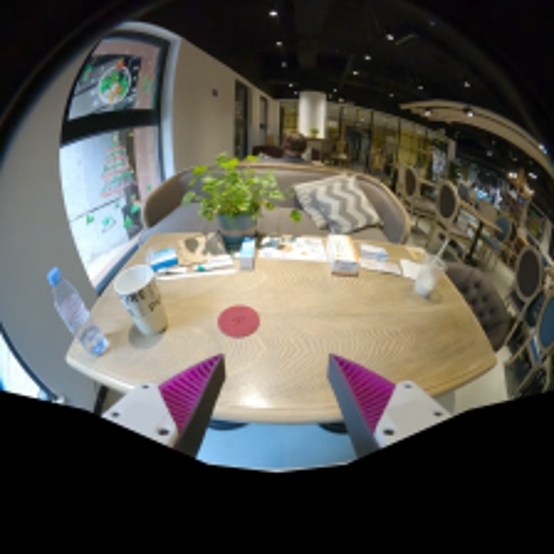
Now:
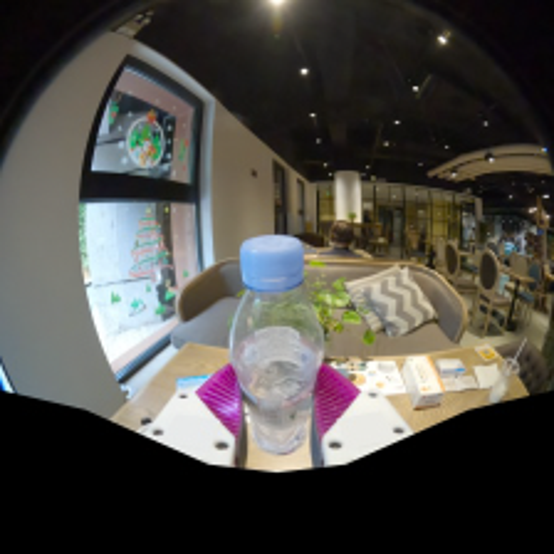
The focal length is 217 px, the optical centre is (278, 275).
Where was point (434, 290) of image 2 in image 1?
[380, 200]
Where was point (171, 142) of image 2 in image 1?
[136, 78]
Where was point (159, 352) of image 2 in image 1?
[129, 263]
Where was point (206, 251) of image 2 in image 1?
[167, 165]
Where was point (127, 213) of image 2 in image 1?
[97, 145]
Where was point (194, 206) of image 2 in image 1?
[156, 127]
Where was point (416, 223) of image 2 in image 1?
[384, 148]
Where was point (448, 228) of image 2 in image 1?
[417, 159]
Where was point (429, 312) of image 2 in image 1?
[372, 218]
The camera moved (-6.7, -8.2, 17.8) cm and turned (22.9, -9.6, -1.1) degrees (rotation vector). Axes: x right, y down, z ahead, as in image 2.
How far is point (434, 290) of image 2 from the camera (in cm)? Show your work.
Match in image 1: (380, 200)
Lens distortion: too large to triangulate
Depth ≈ 116.8 cm
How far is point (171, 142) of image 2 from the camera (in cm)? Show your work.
Match in image 1: (136, 78)
Lens distortion: too large to triangulate
Depth ≈ 123.4 cm
